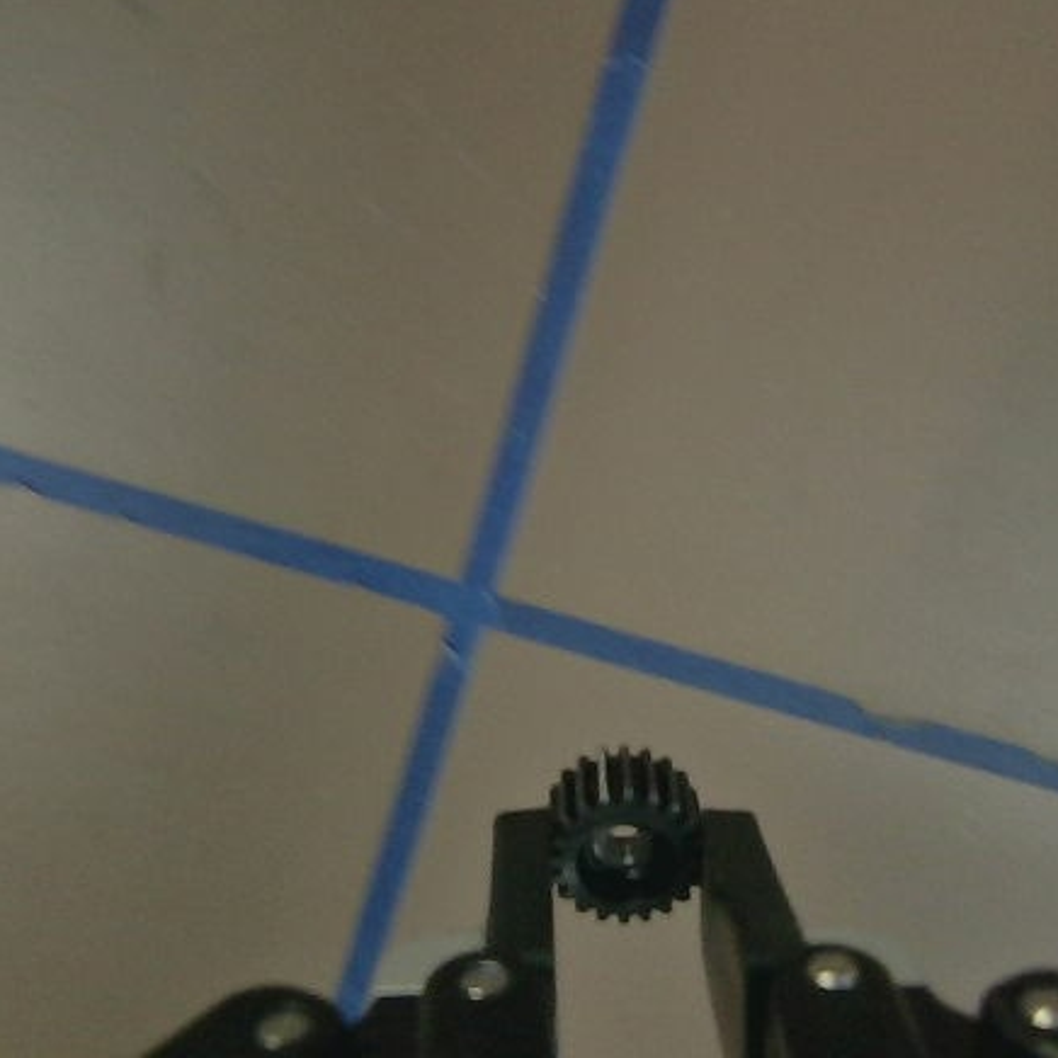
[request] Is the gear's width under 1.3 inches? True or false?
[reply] True.
